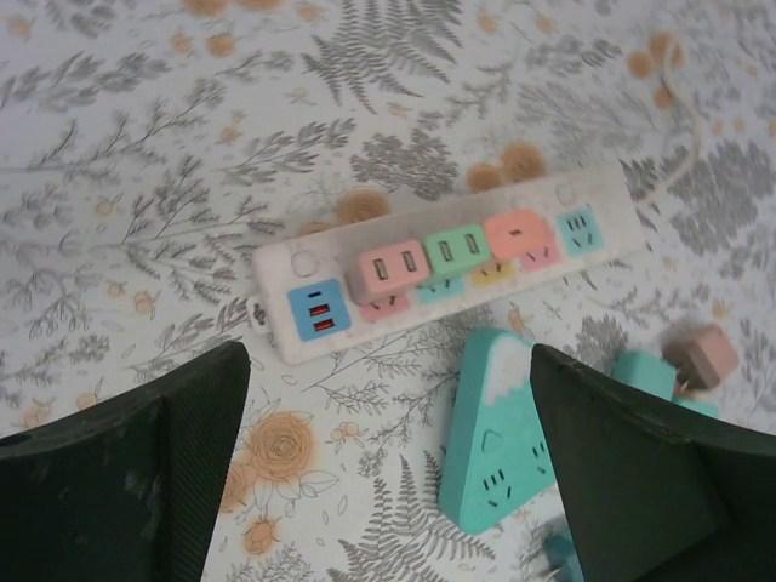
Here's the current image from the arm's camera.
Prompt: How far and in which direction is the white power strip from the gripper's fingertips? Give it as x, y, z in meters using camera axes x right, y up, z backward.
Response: [-0.042, 0.006, -0.155]

